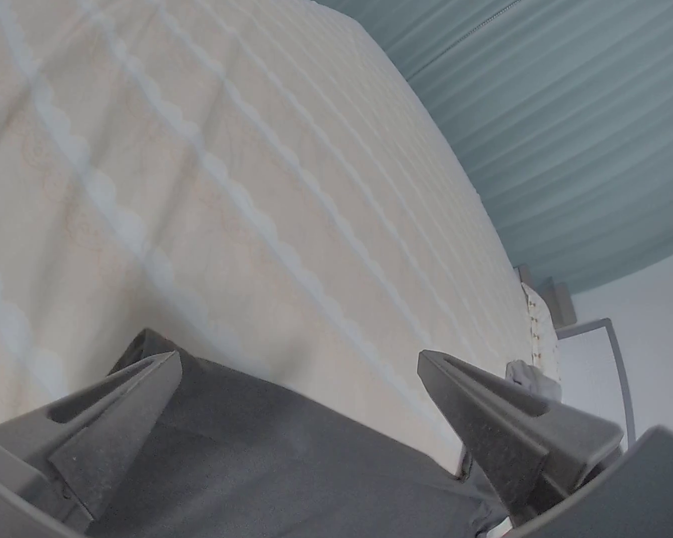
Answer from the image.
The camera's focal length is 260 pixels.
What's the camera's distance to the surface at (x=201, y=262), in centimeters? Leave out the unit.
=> 14.3
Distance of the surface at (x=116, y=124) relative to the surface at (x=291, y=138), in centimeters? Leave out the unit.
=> 16.1
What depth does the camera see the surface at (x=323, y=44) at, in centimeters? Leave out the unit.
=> 40.5
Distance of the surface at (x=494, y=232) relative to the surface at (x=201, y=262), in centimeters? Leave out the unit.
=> 122.5
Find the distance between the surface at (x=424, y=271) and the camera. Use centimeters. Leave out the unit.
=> 36.5
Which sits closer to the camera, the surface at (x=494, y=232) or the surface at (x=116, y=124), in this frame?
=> surface at (x=116, y=124)
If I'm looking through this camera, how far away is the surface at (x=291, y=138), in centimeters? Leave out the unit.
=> 23.6
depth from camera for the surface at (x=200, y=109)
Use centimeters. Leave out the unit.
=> 16.4
